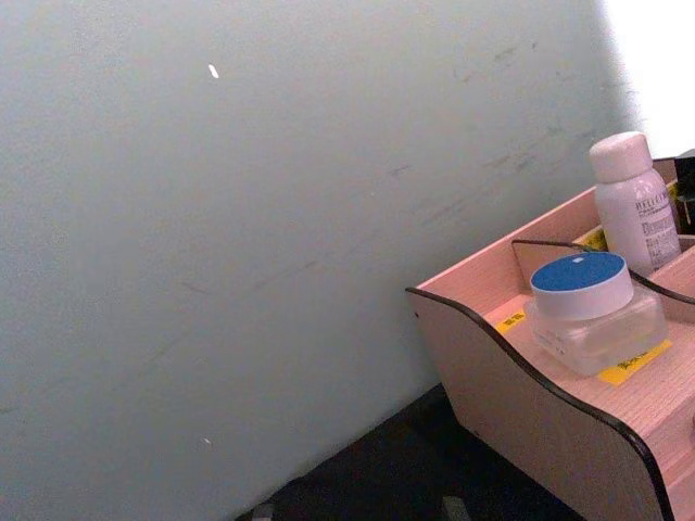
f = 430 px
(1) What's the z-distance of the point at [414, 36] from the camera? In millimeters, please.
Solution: 376 mm
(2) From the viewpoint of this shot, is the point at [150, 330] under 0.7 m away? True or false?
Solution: True
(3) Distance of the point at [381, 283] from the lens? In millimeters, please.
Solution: 421 mm
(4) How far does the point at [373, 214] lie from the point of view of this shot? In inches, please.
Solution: 15.8 in
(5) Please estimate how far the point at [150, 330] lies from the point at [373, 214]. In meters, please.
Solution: 0.220 m
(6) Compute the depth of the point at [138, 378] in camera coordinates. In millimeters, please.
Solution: 365 mm
